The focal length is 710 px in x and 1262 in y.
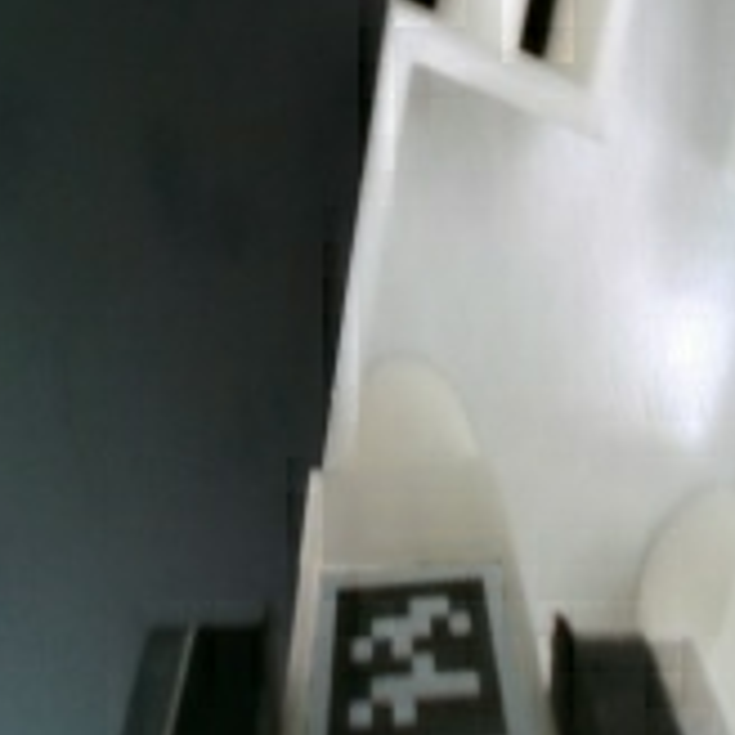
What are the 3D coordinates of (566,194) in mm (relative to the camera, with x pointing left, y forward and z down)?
(-40, 141, -19)

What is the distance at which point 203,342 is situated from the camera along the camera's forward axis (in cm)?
14.8

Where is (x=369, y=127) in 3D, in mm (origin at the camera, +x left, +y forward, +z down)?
(0, 140, -27)

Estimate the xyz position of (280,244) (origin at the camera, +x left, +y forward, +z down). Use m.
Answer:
(0.018, 0.144, -0.014)

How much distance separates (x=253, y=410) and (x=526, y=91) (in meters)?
0.068

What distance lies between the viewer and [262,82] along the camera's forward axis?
0.138m

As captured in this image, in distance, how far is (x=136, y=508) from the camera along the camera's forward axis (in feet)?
0.508

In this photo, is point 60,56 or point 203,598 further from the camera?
point 203,598

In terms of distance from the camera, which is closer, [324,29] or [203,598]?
[324,29]

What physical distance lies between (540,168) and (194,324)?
7.3 centimetres

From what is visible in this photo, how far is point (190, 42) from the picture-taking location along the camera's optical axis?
0.137 metres

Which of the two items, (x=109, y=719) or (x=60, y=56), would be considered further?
(x=109, y=719)

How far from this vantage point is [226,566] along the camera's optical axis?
0.157 m

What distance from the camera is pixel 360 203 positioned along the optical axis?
142 mm

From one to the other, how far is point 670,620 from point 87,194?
128 millimetres

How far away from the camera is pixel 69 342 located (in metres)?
0.148

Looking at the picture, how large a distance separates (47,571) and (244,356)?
5.3cm

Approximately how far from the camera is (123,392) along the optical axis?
15.0 cm

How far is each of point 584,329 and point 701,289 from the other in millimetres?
24

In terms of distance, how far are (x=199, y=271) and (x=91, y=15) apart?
0.034 meters

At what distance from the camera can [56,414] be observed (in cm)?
15.1
